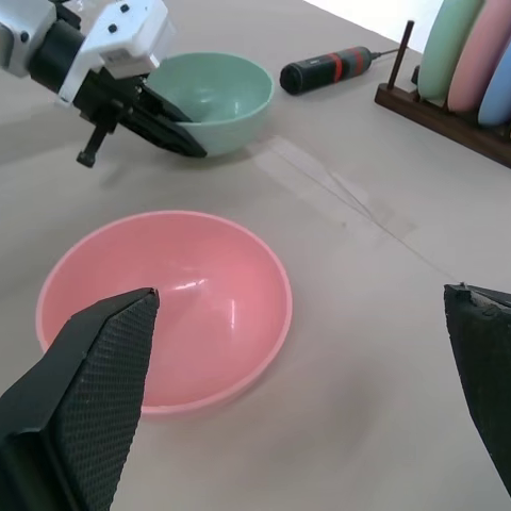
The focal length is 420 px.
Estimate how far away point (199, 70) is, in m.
0.448
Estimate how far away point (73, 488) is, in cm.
6.1
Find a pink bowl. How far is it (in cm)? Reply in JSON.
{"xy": [223, 322], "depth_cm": 27.9}
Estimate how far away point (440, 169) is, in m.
0.452
